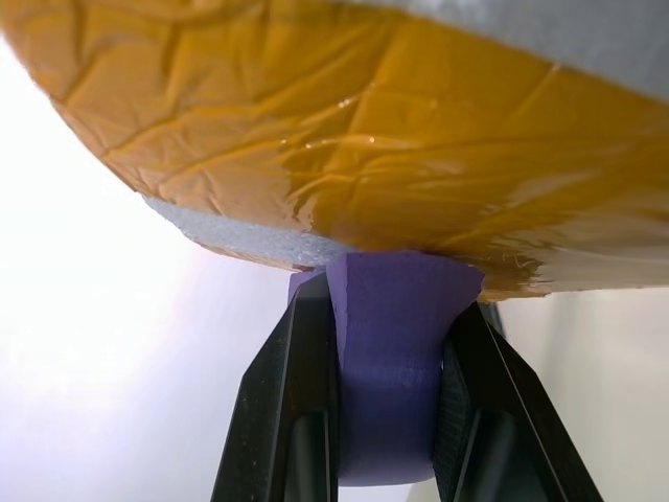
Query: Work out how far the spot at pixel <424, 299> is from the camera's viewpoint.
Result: ~2.6 inches.
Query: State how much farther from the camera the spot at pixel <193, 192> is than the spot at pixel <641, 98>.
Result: ~1.1 inches.
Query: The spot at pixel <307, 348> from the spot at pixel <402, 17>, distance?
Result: ~1.8 inches.
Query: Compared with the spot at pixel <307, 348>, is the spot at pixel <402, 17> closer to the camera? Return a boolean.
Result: True
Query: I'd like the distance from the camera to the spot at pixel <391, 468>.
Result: ~2.9 inches.
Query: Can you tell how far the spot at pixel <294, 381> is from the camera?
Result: ~2.4 inches.
